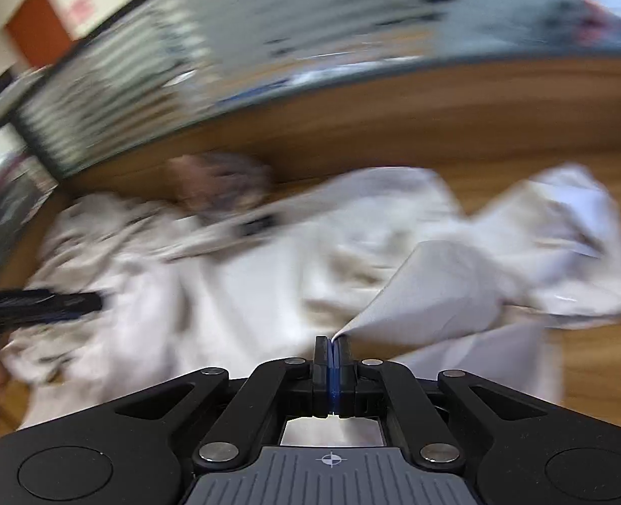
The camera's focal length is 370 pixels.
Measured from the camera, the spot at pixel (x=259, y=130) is 0.510 m away.
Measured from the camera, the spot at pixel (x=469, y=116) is 0.416 m away.
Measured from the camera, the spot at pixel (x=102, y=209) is 0.697 m away.
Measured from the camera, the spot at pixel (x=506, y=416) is 0.070 m away.
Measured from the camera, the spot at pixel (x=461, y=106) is 0.409 m away.
